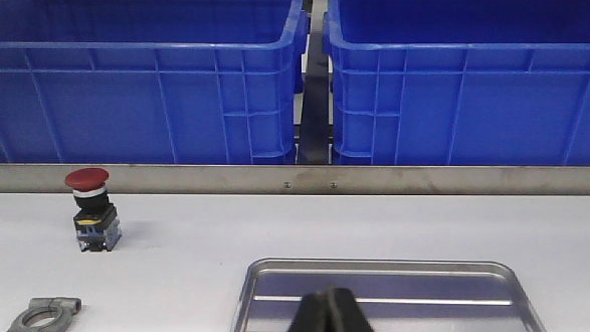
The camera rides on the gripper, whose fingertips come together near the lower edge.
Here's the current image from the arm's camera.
Do you know how far the fingertips are from the silver-grey metal tray at 397,322, in inches? Round it. Answer: 11 inches.
